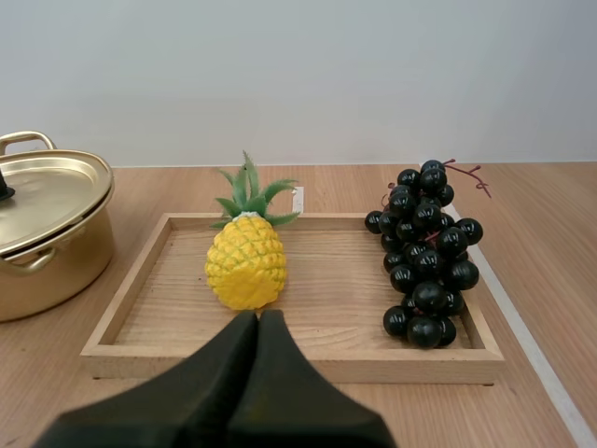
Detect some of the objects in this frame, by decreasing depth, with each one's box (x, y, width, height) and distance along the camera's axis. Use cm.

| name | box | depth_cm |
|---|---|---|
| wooden tray | [81, 214, 423, 171] | 28.5 |
| gold metal pot | [0, 132, 114, 190] | 24.9 |
| black grape bunch | [365, 160, 124, 188] | 24.9 |
| yellow toy pineapple | [205, 153, 93, 157] | 23.6 |

